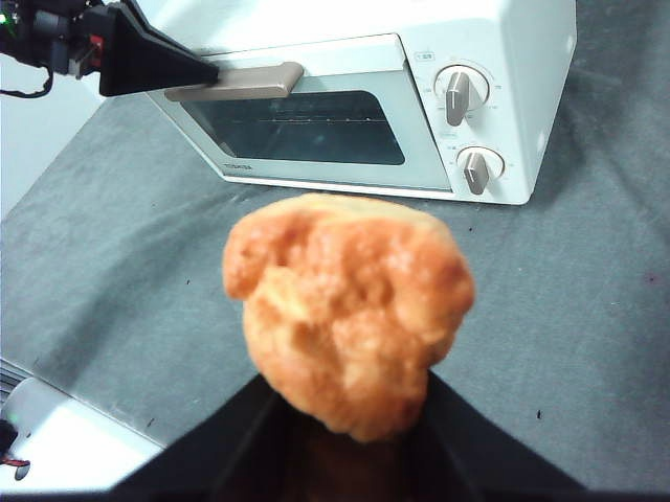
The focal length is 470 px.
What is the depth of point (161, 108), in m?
0.501
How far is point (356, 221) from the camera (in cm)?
9.0
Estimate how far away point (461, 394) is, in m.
0.358
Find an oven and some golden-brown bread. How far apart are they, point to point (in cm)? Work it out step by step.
Oven: pixel (523, 94), depth ≈ 32.6 cm
Golden-brown bread: pixel (351, 315), depth ≈ 8.4 cm
Gap in the image plane ≈ 17.1 cm
Depth gap = 32.6 − 8.4 = 24.2 cm
Distance = √(gap in the image plane² + depth gap²) = √(17.1² + 24.2²) = 29.6 cm
